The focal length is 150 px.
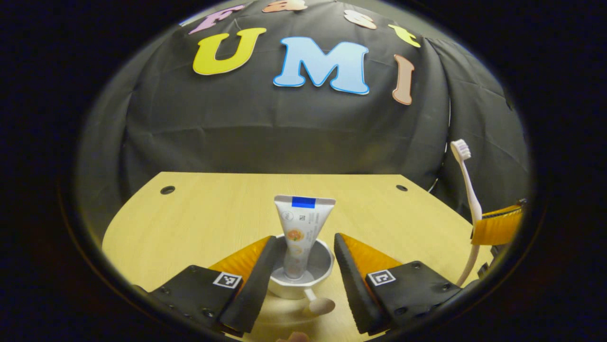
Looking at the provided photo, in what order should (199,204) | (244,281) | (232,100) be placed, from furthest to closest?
(232,100), (199,204), (244,281)

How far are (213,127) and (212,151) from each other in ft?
0.360

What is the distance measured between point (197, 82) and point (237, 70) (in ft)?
0.568

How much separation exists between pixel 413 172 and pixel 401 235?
1.561ft

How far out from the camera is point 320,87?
463mm

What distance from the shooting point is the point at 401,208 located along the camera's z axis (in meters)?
0.399

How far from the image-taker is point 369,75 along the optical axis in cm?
44.4

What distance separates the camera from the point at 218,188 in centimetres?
42.1

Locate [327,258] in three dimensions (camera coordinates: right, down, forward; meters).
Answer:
(0.029, 0.110, 0.152)

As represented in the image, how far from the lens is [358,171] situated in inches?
25.05

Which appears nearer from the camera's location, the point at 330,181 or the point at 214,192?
the point at 214,192

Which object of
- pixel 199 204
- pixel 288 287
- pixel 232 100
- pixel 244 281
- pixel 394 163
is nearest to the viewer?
pixel 244 281

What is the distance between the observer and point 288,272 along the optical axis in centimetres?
16.0

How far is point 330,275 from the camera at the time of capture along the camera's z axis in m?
0.205

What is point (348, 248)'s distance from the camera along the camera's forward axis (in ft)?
0.375

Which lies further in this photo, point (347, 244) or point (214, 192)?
point (214, 192)

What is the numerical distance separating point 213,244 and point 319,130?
1.698 ft

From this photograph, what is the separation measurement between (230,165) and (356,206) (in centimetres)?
48.0

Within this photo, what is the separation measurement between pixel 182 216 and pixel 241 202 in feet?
0.555

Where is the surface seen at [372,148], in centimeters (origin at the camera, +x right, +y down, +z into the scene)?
(30.2, -13.2, 59.9)

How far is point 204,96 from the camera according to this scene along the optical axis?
1.331 feet

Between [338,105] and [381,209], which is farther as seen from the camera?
[338,105]

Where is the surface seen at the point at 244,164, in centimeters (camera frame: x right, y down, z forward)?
(-22.2, -4.9, 55.2)
